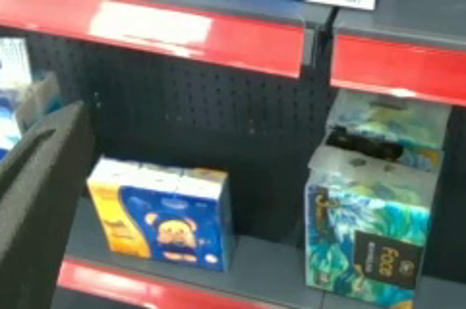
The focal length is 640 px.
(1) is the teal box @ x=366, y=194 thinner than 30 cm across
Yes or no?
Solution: Yes.
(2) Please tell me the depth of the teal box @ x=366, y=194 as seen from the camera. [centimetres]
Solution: 64.9
